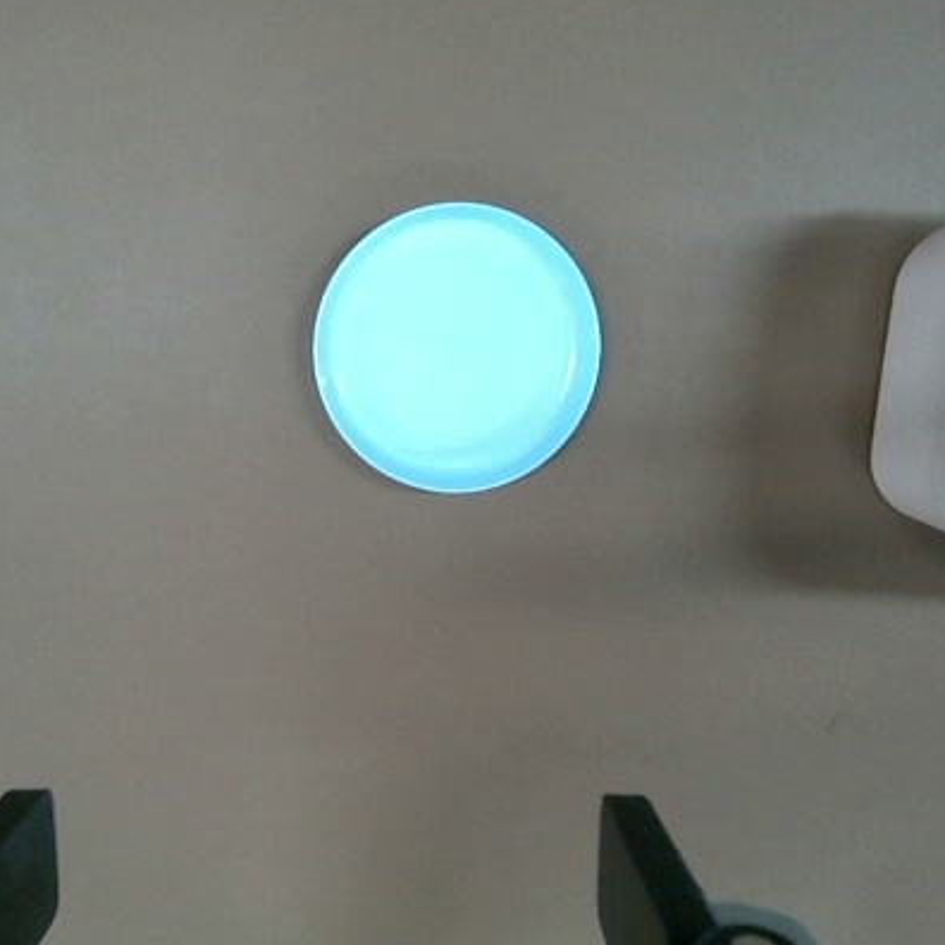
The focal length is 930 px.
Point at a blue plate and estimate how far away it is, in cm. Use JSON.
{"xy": [454, 347], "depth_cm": 61.1}
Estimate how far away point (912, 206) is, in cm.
60.8
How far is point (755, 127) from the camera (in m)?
0.597
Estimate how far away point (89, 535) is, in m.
0.629
